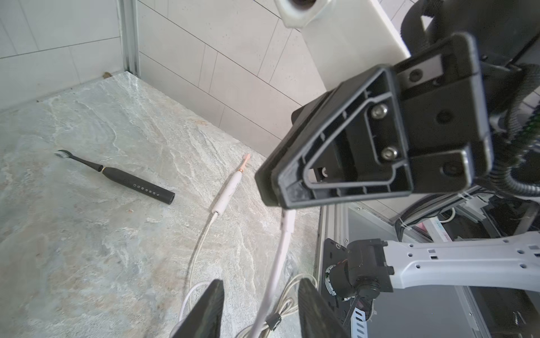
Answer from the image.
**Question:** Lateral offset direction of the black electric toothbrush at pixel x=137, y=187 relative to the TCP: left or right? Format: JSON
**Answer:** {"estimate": "left"}

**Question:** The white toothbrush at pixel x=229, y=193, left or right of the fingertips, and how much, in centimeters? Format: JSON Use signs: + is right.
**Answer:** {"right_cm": -7.5}

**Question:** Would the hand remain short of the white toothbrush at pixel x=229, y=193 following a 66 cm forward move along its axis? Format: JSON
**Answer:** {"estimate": false}

